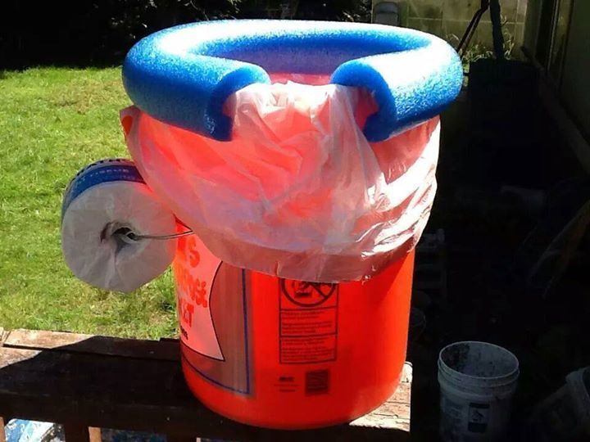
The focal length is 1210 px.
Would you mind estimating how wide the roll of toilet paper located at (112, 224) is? around 13.3 centimetres
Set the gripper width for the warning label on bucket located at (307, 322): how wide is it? around 6.7 centimetres
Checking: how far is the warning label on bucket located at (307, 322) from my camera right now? around 138.8 centimetres
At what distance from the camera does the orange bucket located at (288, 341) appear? around 139.4 centimetres
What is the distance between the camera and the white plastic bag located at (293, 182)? around 128.7 centimetres
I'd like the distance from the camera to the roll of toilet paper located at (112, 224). around 142.2 centimetres
